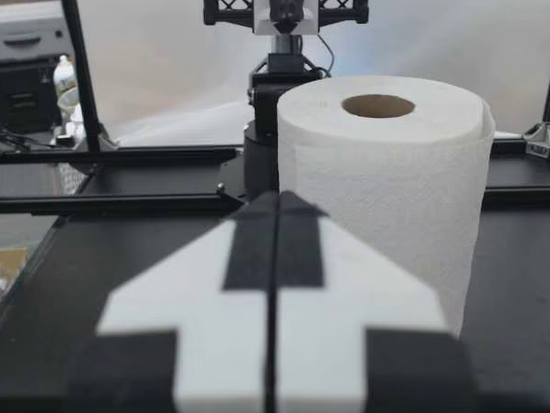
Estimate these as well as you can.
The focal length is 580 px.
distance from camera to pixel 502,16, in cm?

95.4 centimetres

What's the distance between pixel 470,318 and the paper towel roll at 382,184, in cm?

33.2 centimetres

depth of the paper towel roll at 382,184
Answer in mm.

326 millimetres

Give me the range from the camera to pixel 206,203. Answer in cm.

81.9 centimetres

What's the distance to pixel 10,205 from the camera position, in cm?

82.9 centimetres

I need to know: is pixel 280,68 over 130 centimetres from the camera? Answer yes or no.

no

